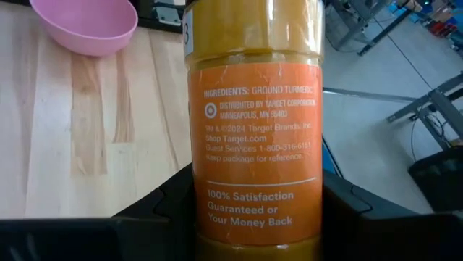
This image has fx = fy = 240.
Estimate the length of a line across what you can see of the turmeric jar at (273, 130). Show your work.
Actual span ≈ 3.9 cm
Opposite edges: (190, 130), (321, 130)
Apparent span = 321 − 190 = 131 px
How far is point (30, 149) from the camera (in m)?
0.30
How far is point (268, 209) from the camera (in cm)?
6.4
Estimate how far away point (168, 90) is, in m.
0.46
